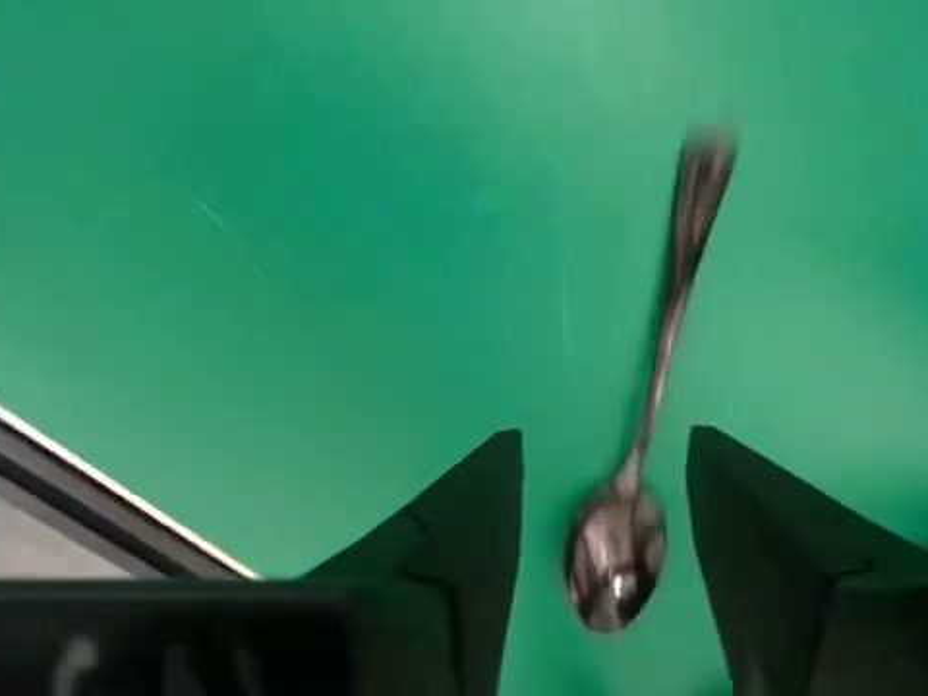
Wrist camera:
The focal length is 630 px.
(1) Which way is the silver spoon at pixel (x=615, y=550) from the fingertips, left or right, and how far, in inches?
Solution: It's 0.8 in to the right.
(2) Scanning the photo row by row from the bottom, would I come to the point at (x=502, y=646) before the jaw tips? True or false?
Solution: True.
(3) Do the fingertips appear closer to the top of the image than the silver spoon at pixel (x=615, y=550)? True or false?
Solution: True.
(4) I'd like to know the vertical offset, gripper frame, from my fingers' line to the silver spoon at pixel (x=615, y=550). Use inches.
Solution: Offset is 4.0 in down.
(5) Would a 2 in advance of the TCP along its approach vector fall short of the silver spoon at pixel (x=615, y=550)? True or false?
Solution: True.
